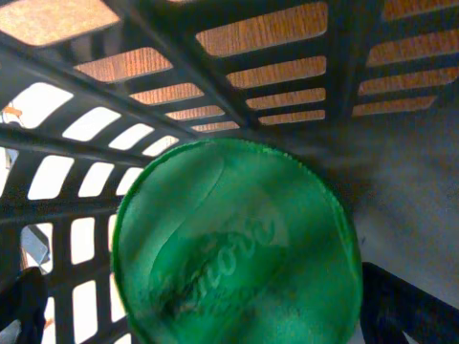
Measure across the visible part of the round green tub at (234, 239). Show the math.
Actual size ≈ 6.5 cm
Edges: (113, 240), (357, 240)
Apparent size = 357 - 113 = 244 px
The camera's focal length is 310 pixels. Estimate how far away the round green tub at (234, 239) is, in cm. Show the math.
Distance = focal length * actual size / apparent size = 310 * 6.5 / 244 = 8.3 cm
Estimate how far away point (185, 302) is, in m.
0.08
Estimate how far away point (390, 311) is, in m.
0.08
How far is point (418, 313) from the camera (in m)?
0.07
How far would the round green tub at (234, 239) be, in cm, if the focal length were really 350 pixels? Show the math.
Distance = focal length * actual size / apparent size = 350 * 6.5 / 244 = 9.3 cm
